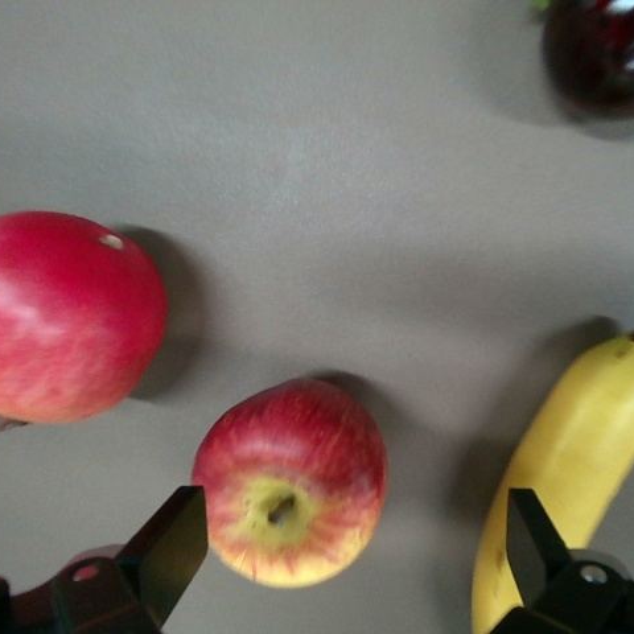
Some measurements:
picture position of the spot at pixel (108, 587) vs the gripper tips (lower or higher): lower
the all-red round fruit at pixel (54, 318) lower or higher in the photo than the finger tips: higher
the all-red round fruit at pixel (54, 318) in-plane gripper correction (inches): 4 to the left, then 2 up
